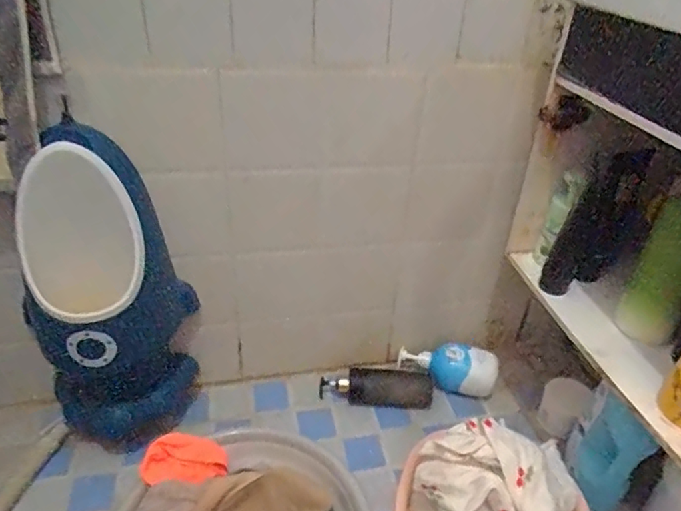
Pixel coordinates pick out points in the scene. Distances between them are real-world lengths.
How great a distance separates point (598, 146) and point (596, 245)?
0.492 feet

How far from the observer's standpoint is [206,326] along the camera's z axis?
995 mm

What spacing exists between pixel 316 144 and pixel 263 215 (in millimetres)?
154

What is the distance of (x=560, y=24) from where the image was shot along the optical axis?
0.824 m

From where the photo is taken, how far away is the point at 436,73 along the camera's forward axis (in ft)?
2.769

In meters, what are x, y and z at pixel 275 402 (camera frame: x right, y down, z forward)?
(-0.128, 0.290, 1.019)

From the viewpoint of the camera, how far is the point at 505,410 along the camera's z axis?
41.58 inches

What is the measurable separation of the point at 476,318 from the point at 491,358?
0.348ft

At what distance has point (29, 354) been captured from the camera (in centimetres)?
90.8

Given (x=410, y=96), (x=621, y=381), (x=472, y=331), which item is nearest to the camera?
(x=621, y=381)

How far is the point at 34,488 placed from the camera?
0.846 metres

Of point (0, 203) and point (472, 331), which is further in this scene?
point (472, 331)

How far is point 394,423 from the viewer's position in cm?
100.9

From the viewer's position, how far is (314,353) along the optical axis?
1.080m

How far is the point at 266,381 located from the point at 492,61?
73.0cm

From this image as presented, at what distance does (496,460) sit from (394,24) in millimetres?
641

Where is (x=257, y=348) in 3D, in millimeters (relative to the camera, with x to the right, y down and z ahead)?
(-167, 187, 1045)

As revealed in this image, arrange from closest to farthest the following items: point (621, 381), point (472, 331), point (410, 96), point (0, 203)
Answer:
point (621, 381)
point (0, 203)
point (410, 96)
point (472, 331)

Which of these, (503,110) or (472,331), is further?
(472,331)

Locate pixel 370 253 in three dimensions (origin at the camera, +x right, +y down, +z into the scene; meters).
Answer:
(0.060, -0.004, 1.016)

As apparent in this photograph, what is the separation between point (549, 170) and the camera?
0.843m

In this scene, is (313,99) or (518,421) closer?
(313,99)

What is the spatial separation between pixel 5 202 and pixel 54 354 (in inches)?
12.08
